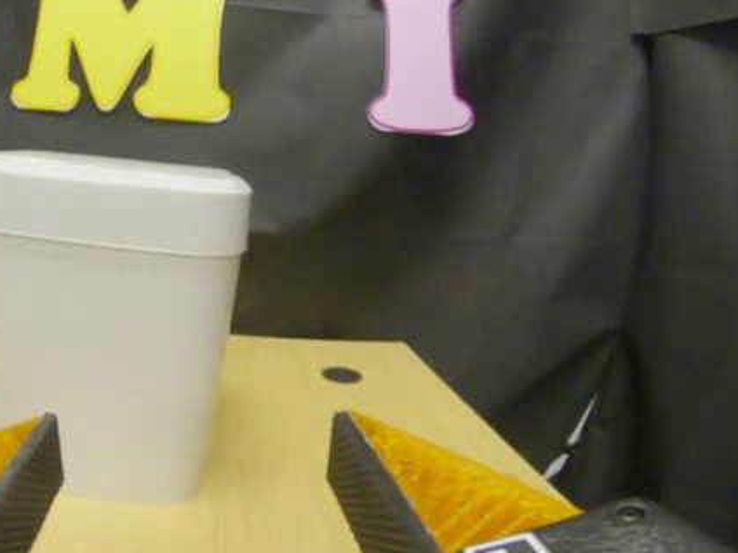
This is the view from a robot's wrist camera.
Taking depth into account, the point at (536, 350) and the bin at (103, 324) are 78.8 cm apart.
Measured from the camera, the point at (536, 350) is 95.9 cm away.
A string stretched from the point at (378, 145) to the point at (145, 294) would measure 54.6 cm.
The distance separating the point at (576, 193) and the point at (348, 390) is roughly 52.3 cm.
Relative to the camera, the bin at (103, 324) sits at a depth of 34.7 cm.
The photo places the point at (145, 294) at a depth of 34.7 cm.
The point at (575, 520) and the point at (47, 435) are 13.4 cm apart.
